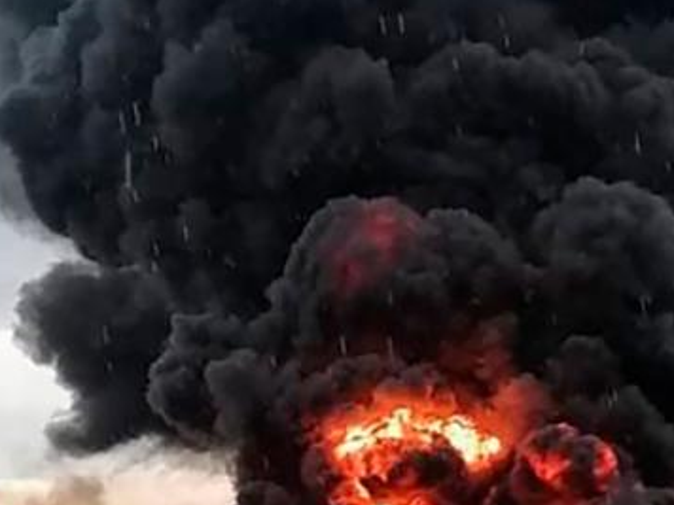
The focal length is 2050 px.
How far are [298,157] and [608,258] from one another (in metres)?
11.5

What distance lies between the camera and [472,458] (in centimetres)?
6674

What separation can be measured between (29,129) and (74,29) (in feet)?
13.2

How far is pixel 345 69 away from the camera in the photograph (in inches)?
2700

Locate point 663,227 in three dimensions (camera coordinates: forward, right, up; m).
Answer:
(64.24, 10.13, 0.77)

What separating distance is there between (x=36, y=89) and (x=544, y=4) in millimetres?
18527

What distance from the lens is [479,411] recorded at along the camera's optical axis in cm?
6727

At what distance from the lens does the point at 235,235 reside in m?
72.8

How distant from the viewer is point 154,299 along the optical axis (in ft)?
247

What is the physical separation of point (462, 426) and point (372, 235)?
6.90m

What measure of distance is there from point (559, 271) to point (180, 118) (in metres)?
14.4

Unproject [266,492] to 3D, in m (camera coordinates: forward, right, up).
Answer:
(69.09, -2.39, -8.05)

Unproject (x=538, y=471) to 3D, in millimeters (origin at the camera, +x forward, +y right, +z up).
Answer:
(63344, 6147, -6699)

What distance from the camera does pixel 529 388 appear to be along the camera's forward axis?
65731 millimetres

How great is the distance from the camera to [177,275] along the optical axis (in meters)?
74.3

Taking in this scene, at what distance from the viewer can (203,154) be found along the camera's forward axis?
7130cm

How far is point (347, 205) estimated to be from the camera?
219 feet

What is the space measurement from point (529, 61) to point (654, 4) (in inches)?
326
